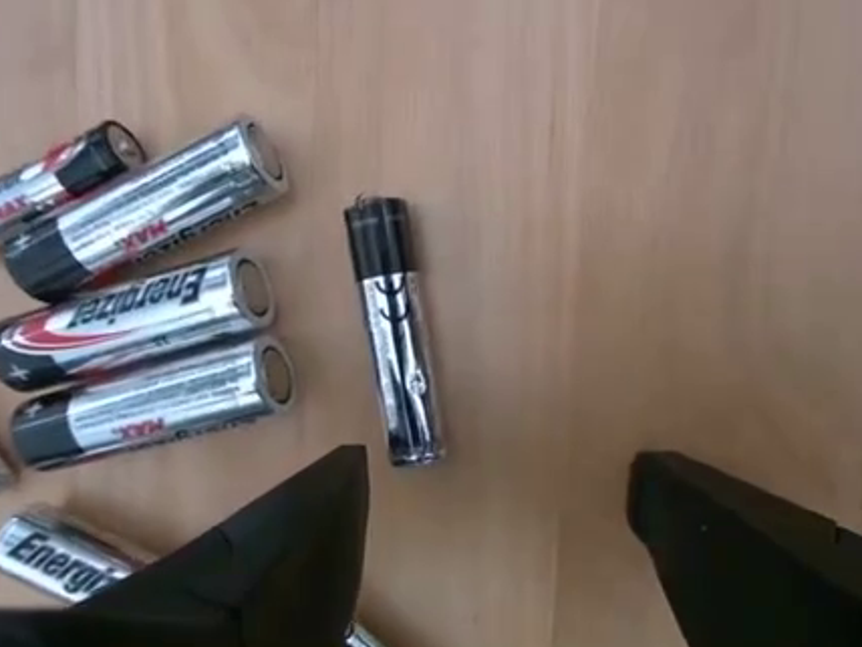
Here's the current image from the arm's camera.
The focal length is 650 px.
<question>What's the span of the shiny metallic battery located at (222, 385) along its longest direction?</question>
<answer>0.049m</answer>
<question>How far into the scene is the shiny metallic battery located at (222, 385), counting from the camera?</question>
<answer>0.104m</answer>
<question>Ignore everything else; how wide is the shiny metallic battery located at (222, 385)?</question>
<answer>0.012m</answer>
